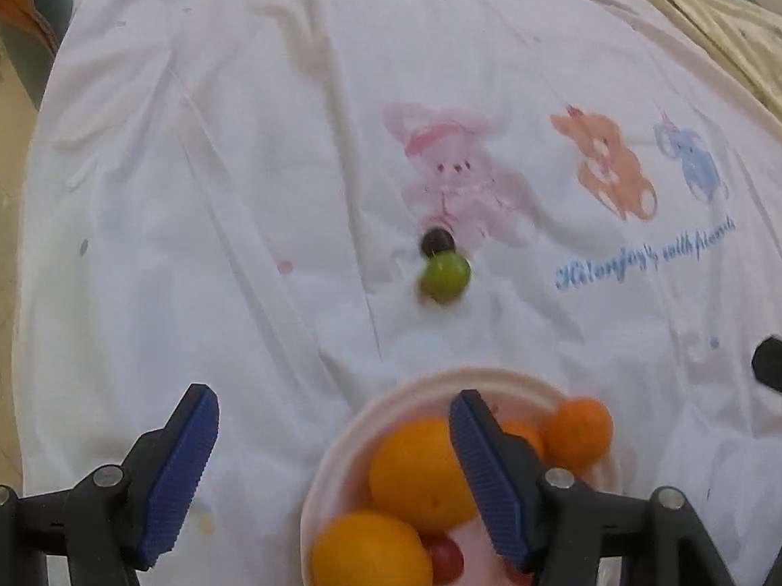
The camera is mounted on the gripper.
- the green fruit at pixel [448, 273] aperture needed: 2.9 centimeters
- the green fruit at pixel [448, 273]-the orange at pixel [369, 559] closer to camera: The orange
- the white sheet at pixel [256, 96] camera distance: 32.8 centimeters
